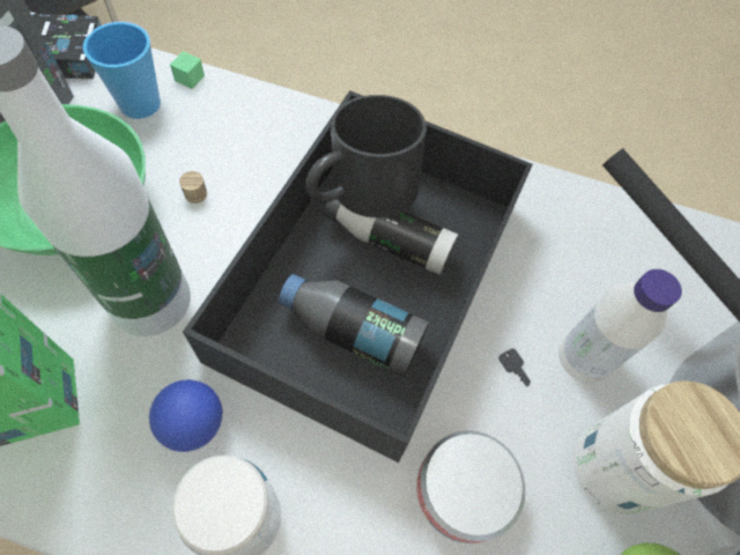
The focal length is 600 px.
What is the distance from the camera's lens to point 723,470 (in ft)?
1.282

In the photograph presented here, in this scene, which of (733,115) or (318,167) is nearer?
(318,167)

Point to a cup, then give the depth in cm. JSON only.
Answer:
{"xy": [127, 78], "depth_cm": 61.2}

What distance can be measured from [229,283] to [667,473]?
1.193 ft

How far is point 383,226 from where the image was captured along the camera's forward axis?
0.569 metres

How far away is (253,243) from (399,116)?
182 mm

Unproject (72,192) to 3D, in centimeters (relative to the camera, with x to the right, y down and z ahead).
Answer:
(-18.7, -5.3, 37.5)

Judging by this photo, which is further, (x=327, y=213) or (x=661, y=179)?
(x=661, y=179)

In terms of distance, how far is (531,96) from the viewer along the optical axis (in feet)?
5.423

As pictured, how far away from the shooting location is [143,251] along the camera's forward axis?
450 mm

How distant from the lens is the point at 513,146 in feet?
5.138

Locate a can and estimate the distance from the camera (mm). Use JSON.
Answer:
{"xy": [471, 487], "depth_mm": 474}

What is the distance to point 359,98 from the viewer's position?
550 mm

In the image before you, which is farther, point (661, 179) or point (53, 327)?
point (661, 179)

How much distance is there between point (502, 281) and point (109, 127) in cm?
43.1

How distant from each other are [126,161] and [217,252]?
0.649 ft

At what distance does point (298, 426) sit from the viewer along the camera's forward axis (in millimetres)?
523

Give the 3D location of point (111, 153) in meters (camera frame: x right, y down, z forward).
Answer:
(-0.171, -0.082, 0.395)

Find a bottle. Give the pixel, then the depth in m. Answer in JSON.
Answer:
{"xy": [619, 326], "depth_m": 0.464}

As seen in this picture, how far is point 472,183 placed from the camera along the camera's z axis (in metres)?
0.636
